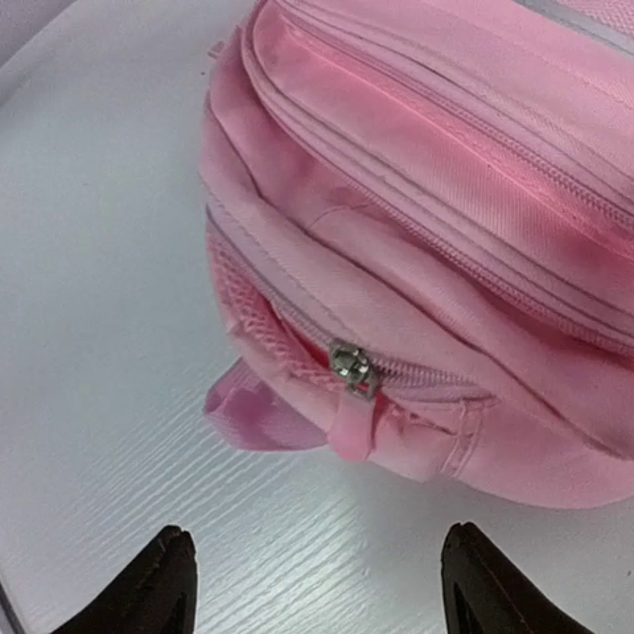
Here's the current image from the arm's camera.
Align with the bag at (478, 225): left or right? Answer: Right
how far do I still have to push forward to be even with the bag at (478, 225)
Answer in centimetres. Answer: 5.3 centimetres
Should the arm shift up or down, in the image from its camera, to be aimed at the bag at (478, 225)? Answer: Up
